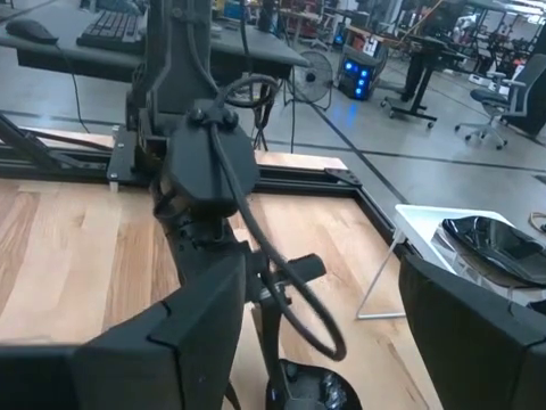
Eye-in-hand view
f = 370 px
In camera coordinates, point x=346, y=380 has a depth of 33.6 centimetres.
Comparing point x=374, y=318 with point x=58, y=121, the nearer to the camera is point x=374, y=318.
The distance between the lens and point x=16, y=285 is 39.0 centimetres.
